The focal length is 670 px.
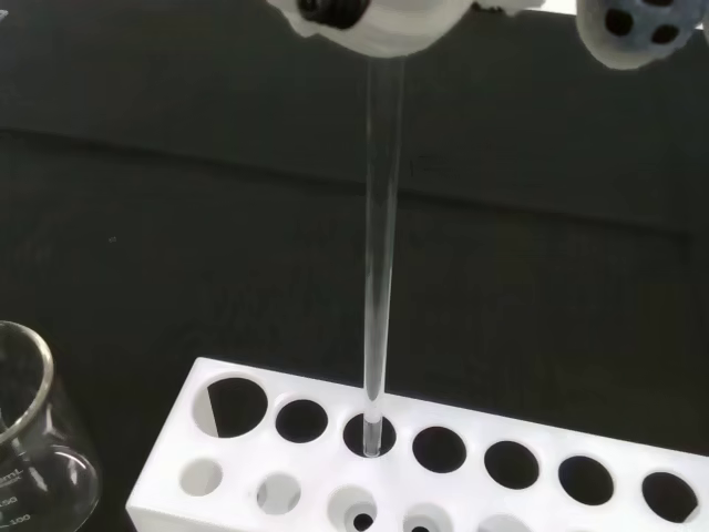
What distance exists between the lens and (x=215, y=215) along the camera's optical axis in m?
0.488

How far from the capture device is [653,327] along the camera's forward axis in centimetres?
43.2

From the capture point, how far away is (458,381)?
1.301 ft

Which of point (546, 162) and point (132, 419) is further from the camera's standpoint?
point (546, 162)

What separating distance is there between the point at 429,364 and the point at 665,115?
0.355 metres

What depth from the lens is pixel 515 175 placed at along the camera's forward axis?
53.3 centimetres

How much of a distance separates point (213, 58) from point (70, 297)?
0.304 m

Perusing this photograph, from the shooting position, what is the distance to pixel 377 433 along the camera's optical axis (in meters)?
0.269

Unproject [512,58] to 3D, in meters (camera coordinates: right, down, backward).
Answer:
(0.151, -0.203, -0.661)

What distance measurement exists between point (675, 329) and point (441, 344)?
0.491 feet

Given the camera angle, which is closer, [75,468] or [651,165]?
[75,468]

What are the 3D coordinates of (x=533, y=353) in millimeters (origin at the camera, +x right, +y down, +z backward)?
(107, 53, -413)

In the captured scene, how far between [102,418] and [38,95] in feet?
1.114

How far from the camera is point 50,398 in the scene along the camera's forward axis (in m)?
0.276

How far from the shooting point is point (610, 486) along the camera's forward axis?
0.267 metres

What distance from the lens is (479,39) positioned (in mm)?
686

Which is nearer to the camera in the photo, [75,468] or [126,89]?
[75,468]
